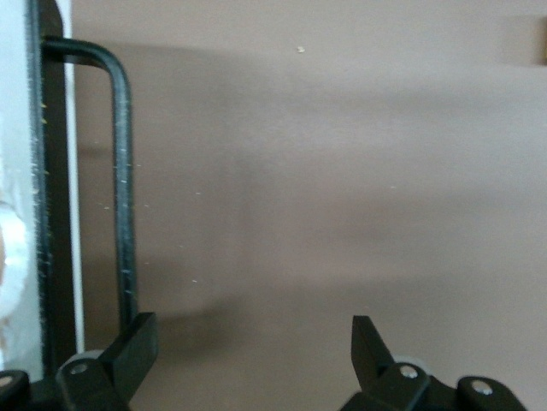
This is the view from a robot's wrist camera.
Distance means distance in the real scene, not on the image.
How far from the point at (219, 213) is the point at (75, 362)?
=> About 19.9 centimetres.
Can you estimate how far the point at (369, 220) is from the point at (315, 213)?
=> About 5.8 centimetres.
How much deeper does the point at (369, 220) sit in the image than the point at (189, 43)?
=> About 4.5 centimetres.
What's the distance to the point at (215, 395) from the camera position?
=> About 31.0 centimetres.
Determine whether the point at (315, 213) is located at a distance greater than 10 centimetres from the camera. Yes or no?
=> Yes.
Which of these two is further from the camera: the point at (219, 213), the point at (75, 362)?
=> The point at (219, 213).
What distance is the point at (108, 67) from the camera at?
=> About 13.8 centimetres.
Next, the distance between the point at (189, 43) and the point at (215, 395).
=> About 32.2 centimetres.
